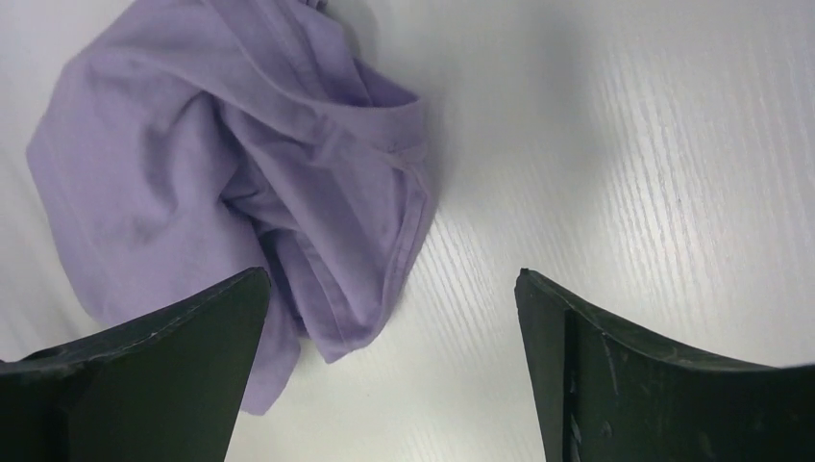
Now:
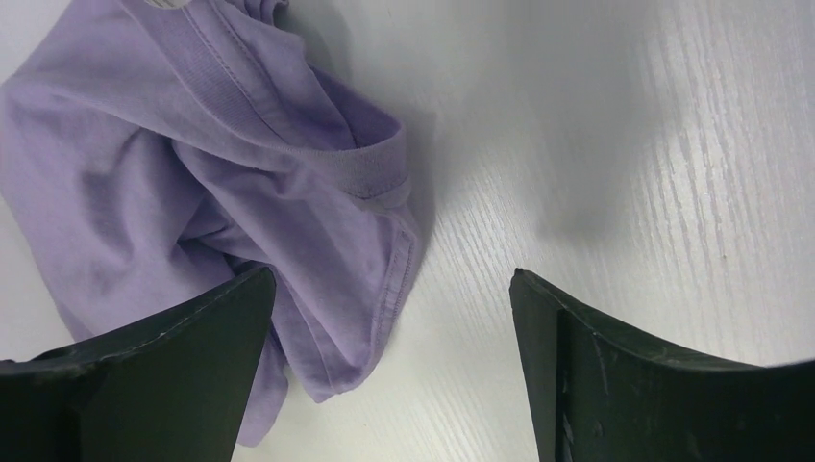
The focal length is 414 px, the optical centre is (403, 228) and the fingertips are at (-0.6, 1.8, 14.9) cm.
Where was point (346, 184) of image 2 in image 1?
[375, 139]
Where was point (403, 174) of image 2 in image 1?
[421, 137]
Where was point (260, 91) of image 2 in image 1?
[306, 65]
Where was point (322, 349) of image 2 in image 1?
[335, 311]
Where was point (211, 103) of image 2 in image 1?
[266, 68]
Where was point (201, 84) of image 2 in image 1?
[259, 53]
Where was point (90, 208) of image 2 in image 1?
[147, 160]
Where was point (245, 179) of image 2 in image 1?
[281, 146]
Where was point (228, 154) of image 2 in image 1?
[271, 119]
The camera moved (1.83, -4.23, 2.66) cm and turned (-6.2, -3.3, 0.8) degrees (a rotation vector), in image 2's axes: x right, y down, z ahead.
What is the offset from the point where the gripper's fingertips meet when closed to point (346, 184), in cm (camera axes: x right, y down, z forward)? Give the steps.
In image 1: (375, 139)
Lens distortion: small
Without the rotation = (375, 139) rotated by (6.2, 3.3, -0.8) degrees = (397, 91)
Shift in y = 91 - 184 = -93 px
Pixels from centre = 91 - 228 = -137 px
Depth = (focal length × move down - pixels from centre × move ahead) / shift = (414 × (-4.23) - (-137) × 2.66) / (-93) = (-1751.22 - (-364.42)) / (-93) = -1386.8 / (-93) = 14.9 cm
Right of the camera = (x - centre x) × depth / focal length = (346 - 403) × 14.9 / 414 = -2.1 cm
Down from the camera = (y - centre y) × depth / focal length = (184 - 228) × 14.9 / 414 = -1.6 cm
Offset = (right, down, depth) - fingertips = (-2.1, -1.6, 14.9) - (-0.6, 1.8, 14.9) = (-1.5, -3.4, 0.0) cm
If I closed now, would that point be between the fingertips? no
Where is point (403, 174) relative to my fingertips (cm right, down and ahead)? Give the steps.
In image 1: (421, 137)
Lens distortion: small
Without the rotation = (421, 137) rotated by (6.2, 3.3, -0.8) degrees = (444, 88)
Shift in y = 88 - 174 = -86 px
Pixels from centre = 88 - 228 = -140 px
Depth = (focal length × move down - pixels from centre × move ahead) / shift = (414 × (-4.23) - (-140) × 2.66) / (-86) = (-1751.22 - (-372.4)) / (-86) = -1378.82 / (-86) = 16.0 cm
Right of the camera = (x - centre x) × depth / focal length = (403 - 403) × 16.0 / 414 = 0.0 cm
Down from the camera = (y - centre y) × depth / focal length = (174 - 228) × 16.0 / 414 = -2.1 cm
Offset = (right, down, depth) - fingertips = (0.0, -2.1, 16.0) - (-0.6, 1.8, 14.9) = (0.6, -3.9, 1.1) cm
If I closed now, would that point be between the fingertips? no
